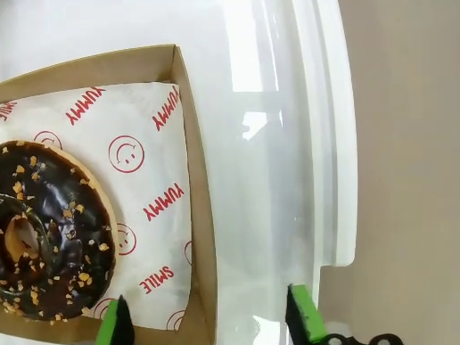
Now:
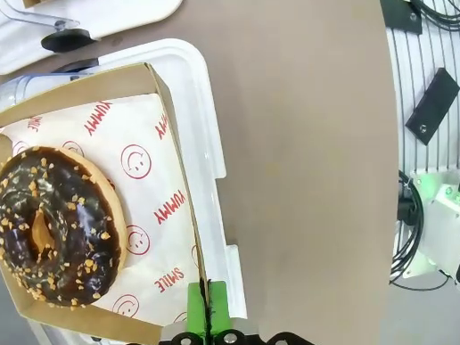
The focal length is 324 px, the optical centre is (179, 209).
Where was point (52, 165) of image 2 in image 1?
moved
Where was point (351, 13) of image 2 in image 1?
out of view
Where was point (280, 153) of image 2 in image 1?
[448, 204]
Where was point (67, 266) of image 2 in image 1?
moved
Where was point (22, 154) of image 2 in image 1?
moved
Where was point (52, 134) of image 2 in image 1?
moved
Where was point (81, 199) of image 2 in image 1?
moved
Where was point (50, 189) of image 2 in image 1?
moved
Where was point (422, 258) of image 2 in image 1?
out of view
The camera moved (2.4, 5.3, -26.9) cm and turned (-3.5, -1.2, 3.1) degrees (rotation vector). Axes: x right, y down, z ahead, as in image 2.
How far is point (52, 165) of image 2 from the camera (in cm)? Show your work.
In image 1: it moved, so can't triangulate
Estimated depth: about 14.6 cm
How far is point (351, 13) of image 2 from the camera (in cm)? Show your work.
In image 1: out of view, so can't triangulate
Estimated depth: about 31.8 cm
